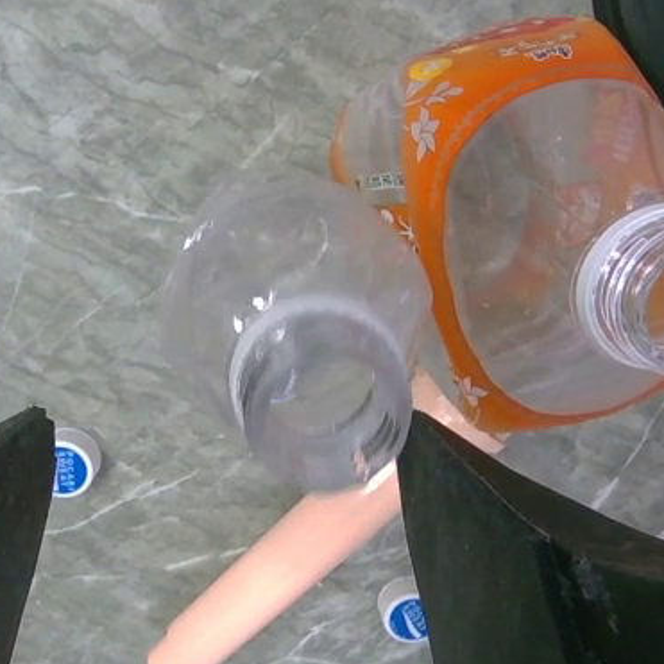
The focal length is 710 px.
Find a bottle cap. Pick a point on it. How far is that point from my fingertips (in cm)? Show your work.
Where the fingertips would meet: at (222, 424), depth ~ 14.9 cm
Bottle cap: at (77, 451), depth ~ 32.6 cm
Forward = object depth - fingertip depth = 32.6 - 14.9 = 17.7 cm
Right of the fingertips ~ -7.3 cm
Down from the fingertips ~ 3.5 cm
Straight-line distance = sqrt(forward**2 + right**2 + down**2) = sqrt(17.7**2 + (-7.3)**2 + 3.5**2) = 19.5 cm
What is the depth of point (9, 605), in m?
0.122
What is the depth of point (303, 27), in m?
0.286
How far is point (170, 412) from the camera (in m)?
0.335
